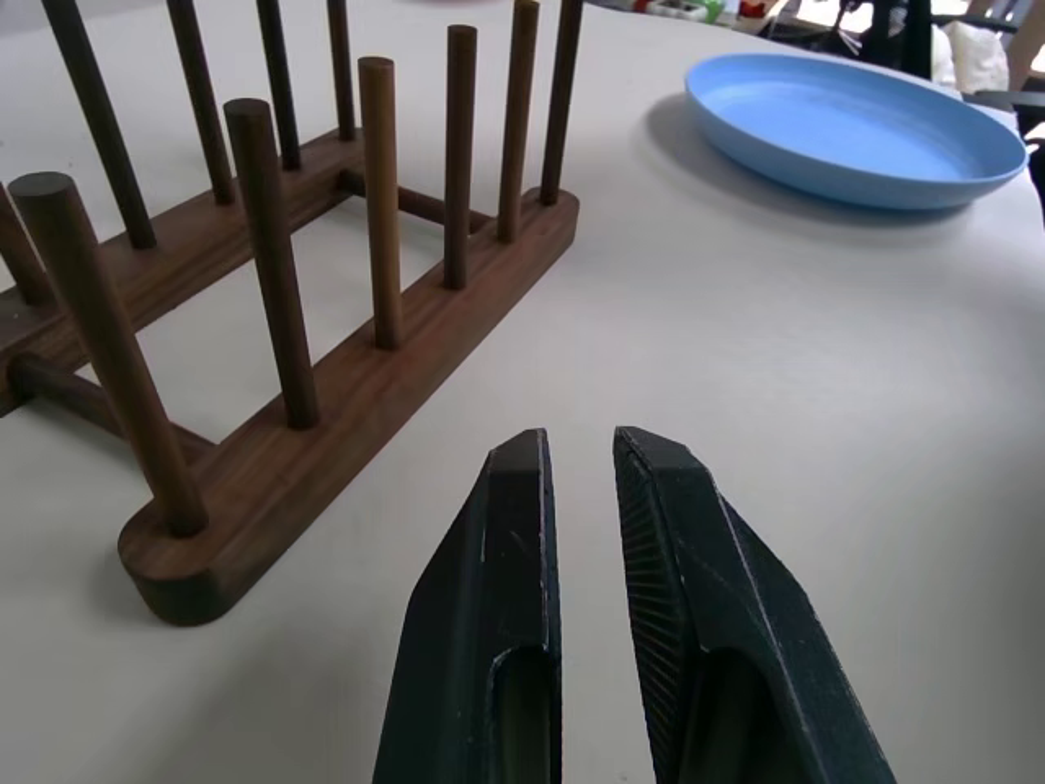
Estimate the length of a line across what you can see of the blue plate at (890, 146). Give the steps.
True size ~ 18.2 cm
Endpoints: (686, 83), (1004, 181)
Apparent size = sqrt((1004 - 686)**2 + (181 - 83)**2) = 333 px
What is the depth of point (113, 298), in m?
0.10
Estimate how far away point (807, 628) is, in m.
0.06
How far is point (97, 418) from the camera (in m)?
0.17
